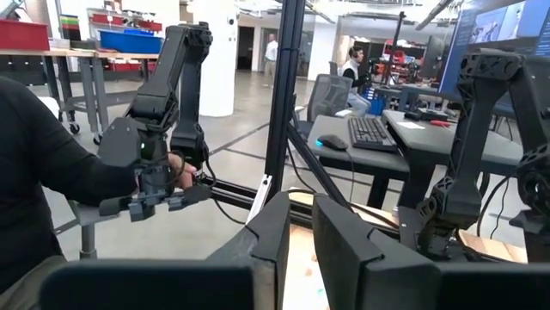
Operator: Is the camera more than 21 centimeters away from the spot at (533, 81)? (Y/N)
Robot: Y
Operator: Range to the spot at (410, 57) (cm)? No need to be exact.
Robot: about 451 centimeters
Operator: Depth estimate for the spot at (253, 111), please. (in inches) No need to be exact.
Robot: about 200 inches
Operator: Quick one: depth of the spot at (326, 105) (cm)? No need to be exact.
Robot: about 343 centimeters
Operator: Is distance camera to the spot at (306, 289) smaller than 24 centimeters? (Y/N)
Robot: N
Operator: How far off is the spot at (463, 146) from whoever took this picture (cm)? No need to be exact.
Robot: about 50 centimeters
